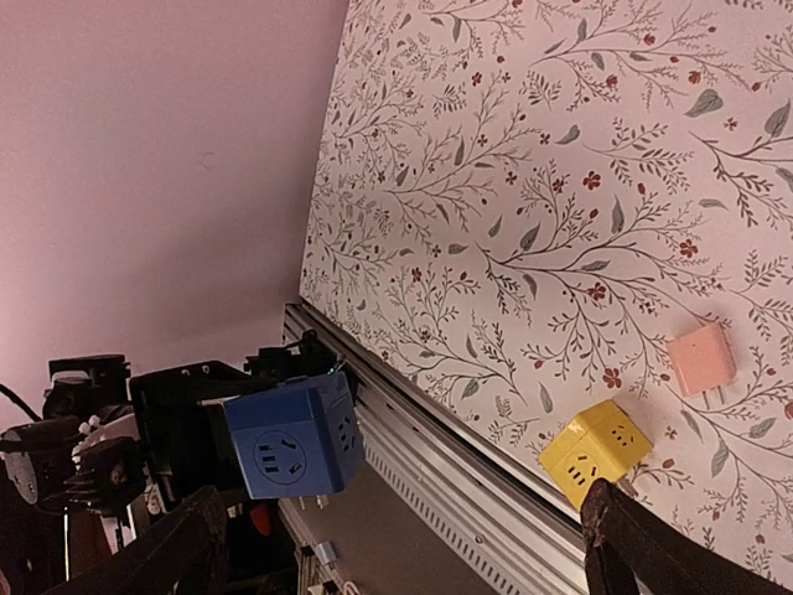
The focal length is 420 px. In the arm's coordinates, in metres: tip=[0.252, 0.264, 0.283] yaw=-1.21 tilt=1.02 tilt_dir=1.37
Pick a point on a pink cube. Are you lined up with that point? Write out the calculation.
Pink cube: pixel (700, 356)
Going straight down, the gripper lands at: (696, 373)
Offset right in the image: about 0.003 m
Offset up in the image: about 0.012 m
Image right, in the arm's axes = (cos(yaw), sin(yaw)) = (cos(-1.21), sin(-1.21)) = (0.353, -0.936)
Image up, in the arm's axes = (-sin(yaw), cos(yaw)) = (0.936, 0.353)
Move = offset right * image right + offset up * image up = 0.003 * (0.353, -0.936) + 0.012 * (0.936, 0.353) = (0.012, 0.001) m
New position = tip + move = (0.252, 0.264) + (0.012, 0.001) = (0.264, 0.265) m
Length of the move = sqrt(0.012^2 + 0.001^2) = 0.012 m
Lined up (within 0.02 m)? 0.012 < 0.02, so yes
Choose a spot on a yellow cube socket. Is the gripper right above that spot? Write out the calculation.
Yellow cube socket: pixel (601, 443)
Going straight down, the gripper lands at: (696, 373)
Offset right in the image: about -0.060 m
Offset up in the image: about -0.050 m
Image right, in the arm's axes = (cos(yaw), sin(yaw)) = (cos(-1.21), sin(-1.21)) = (0.353, -0.936)
Image up, in the arm's axes = (-sin(yaw), cos(yaw)) = (0.936, 0.353)
Move = offset right * image right + offset up * image up = -0.060 * (0.353, -0.936) + (-0.050) * (0.936, 0.353) = (-0.068, 0.039) m
New position = tip + move = (0.252, 0.264) + (-0.068, 0.039) = (0.184, 0.303) m
Length of the move = sqrt((-0.068)^2 + 0.039^2) = 0.078 m
Lined up (within 0.02 m)? 0.078 >= 0.02, so no
